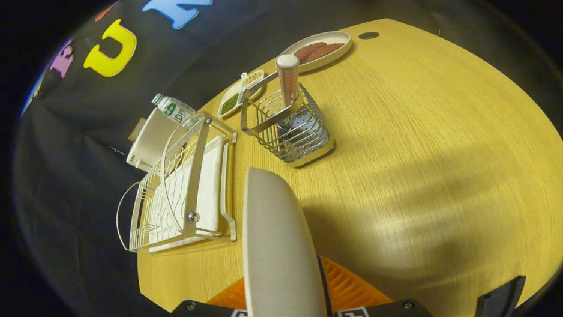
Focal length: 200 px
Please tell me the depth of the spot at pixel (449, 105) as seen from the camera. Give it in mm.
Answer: approx. 161 millimeters
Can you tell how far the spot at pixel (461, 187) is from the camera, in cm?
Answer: approx. 12 centimeters
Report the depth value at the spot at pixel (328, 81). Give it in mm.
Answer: approx. 308 millimeters
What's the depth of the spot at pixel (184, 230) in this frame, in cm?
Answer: approx. 19 centimeters
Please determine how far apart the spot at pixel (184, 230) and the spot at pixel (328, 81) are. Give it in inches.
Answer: approx. 13 inches
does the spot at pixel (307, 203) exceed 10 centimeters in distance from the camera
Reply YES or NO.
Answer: YES
